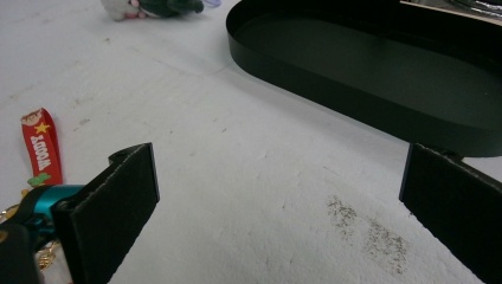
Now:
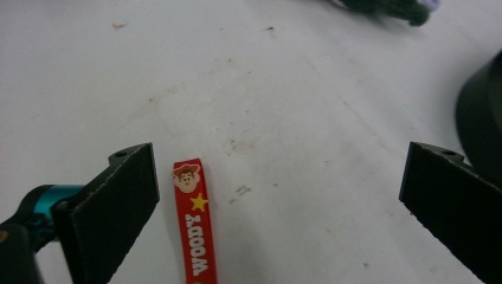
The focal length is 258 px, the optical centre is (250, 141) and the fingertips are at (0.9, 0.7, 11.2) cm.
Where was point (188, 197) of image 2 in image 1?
[33, 127]
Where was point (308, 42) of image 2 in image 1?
[134, 39]
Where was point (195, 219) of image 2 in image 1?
[39, 138]
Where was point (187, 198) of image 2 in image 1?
[32, 128]
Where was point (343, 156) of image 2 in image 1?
[156, 85]
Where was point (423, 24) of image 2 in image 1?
[202, 10]
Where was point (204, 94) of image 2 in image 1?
[56, 82]
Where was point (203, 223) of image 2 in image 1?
[45, 139]
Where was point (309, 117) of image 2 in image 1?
[133, 74]
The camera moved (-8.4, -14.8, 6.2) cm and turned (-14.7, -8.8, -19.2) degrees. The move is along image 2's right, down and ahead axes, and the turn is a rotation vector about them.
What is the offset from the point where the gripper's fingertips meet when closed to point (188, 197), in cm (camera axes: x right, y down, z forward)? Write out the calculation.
In image 1: (33, 127)
Lens distortion: small
With the camera's turn undone = (33, 127) rotated by (14.7, 8.8, 19.2) degrees = (105, 1)
Shift in y = 1 - 197 = -196 px
Pixels from centre = 1 - 141 = -140 px
Depth = (focal length * move down - pixels from centre * move ahead) / shift = (258 * (-14.8) - (-140) * 6.2) / (-196) = (-3818.4 - (-868)) / (-196) = -2950.4 / (-196) = 15.1 cm
Right of the camera = (x - centre x) * depth / focal length = (188 - 250) * 15.1 / 258 = -3.6 cm
Down from the camera = (y - centre y) * depth / focal length = (197 - 141) * 15.1 / 258 = 3.3 cm
Offset = (right, down, depth) - fingertips = (-3.6, 3.3, 15.1) - (0.9, 0.7, 11.2) = (-4.5, 2.6, 3.9) cm
Would closing now pinch that exact spot? no
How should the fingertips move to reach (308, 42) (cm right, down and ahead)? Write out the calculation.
In image 1: (134, 39)
Lens distortion: small
With the camera's turn undone = (134, 39) rotated by (14.7, 8.8, 19.2) degrees = (219, -72)
Shift in y = -72 - 42 = -114 px
Pixels from centre = -72 - 141 = -213 px
Depth = (focal length * move down - pixels from centre * move ahead) / shift = (258 * (-14.8) - (-213) * 6.2) / (-114) = (-3818.4 - (-1320.6)) / (-114) = -2497.8 / (-114) = 21.9 cm
Right of the camera = (x - centre x) * depth / focal length = (308 - 250) * 21.9 / 258 = 4.9 cm
Down from the camera = (y - centre y) * depth / focal length = (42 - 141) * 21.9 / 258 = -8.4 cm
Offset = (right, down, depth) - fingertips = (4.9, -8.4, 21.9) - (0.9, 0.7, 11.2) = (4.0, -9.1, 10.7) cm
Would closing now pinch that exact spot? no
